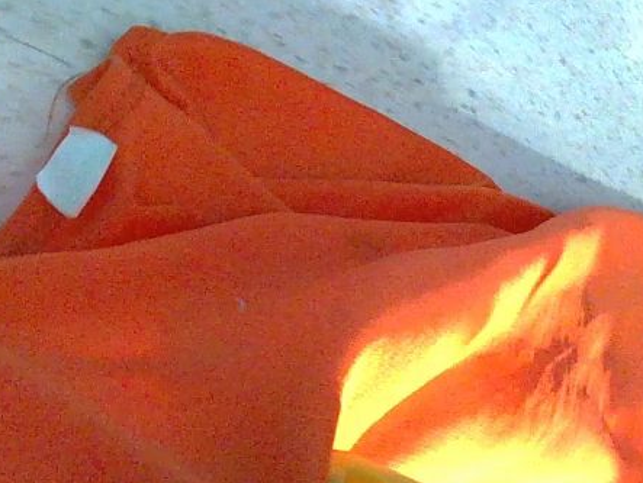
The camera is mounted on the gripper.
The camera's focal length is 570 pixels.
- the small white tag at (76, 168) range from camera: 203 mm
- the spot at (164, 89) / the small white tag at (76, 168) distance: 46 mm
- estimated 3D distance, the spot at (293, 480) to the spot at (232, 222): 157 mm
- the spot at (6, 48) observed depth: 195 mm
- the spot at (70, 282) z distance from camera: 184 mm
